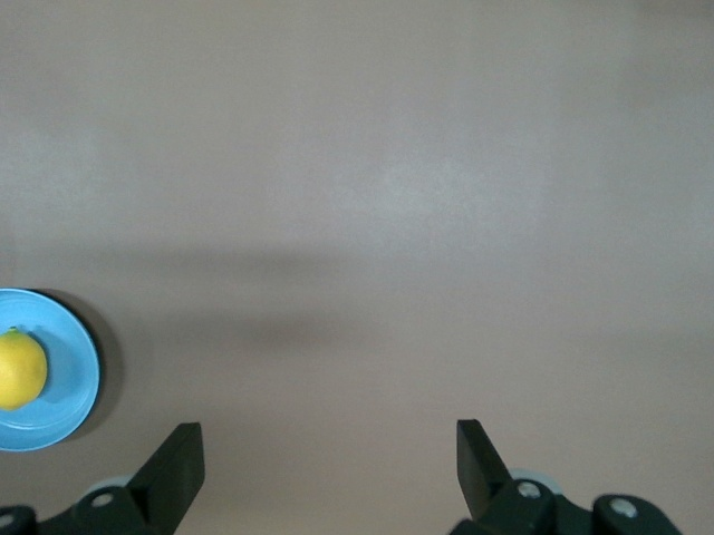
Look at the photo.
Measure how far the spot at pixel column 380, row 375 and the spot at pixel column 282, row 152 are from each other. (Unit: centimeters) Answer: 29.9 cm
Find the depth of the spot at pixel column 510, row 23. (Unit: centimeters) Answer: 50.4 cm
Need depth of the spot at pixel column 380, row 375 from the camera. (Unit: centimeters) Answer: 54.4 cm
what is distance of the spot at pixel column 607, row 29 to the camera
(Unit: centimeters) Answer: 50.7 cm
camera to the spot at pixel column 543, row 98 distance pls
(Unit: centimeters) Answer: 51.3 cm
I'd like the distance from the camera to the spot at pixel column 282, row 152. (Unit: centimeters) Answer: 51.4 cm
